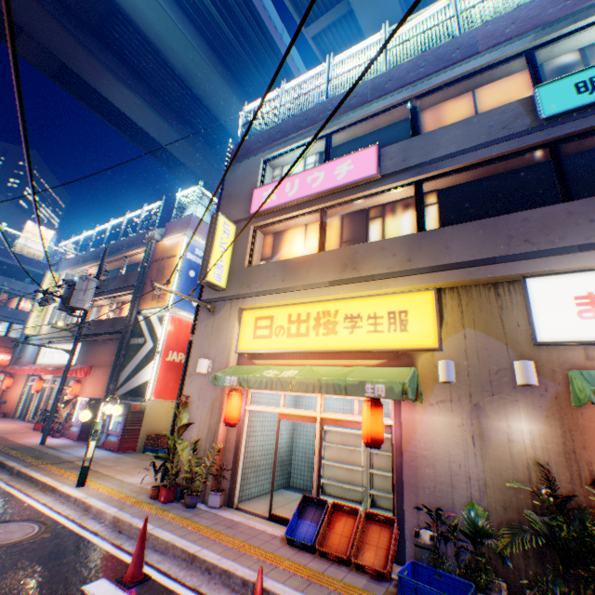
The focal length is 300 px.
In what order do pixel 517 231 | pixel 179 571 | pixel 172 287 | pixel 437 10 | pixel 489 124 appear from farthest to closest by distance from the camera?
pixel 172 287
pixel 437 10
pixel 489 124
pixel 517 231
pixel 179 571

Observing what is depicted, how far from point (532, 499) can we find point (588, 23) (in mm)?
10204

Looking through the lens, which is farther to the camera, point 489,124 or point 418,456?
point 489,124

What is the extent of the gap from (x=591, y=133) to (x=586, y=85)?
1127mm

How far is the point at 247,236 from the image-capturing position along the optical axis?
10.4m

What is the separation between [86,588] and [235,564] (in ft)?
7.20

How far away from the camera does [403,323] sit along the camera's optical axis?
6.76 meters

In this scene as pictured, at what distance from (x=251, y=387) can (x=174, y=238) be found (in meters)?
13.3

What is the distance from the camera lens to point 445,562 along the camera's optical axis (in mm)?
4707

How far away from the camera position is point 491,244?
624cm

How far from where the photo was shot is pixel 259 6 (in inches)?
753

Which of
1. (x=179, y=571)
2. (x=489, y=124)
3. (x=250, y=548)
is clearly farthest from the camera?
(x=489, y=124)

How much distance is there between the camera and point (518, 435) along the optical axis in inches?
207

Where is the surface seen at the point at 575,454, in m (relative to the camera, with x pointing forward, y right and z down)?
(4.82, 4.50, 2.54)

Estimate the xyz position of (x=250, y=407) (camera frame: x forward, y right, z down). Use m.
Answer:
(8.34, -1.32, 3.09)

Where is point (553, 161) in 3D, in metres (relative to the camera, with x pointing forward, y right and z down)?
(6.26, 5.39, -2.87)

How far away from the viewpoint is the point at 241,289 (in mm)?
9656

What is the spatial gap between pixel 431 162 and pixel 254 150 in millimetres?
7100

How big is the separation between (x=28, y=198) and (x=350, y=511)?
9936cm

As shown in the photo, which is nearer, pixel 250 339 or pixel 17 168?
pixel 250 339

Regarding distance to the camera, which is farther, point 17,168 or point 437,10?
point 17,168

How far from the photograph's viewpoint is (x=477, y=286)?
20.9 feet

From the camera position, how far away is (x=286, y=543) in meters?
5.95
